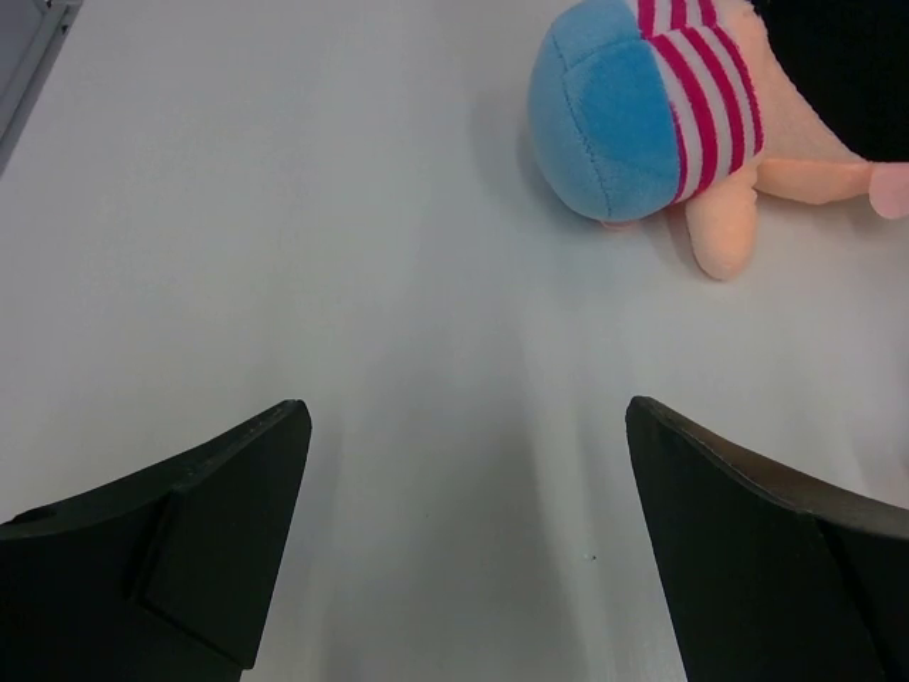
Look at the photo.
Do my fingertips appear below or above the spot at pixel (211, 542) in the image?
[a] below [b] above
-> [b]
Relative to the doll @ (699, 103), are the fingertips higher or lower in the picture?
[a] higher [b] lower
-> [b]
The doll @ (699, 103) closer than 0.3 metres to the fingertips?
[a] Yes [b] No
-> [a]
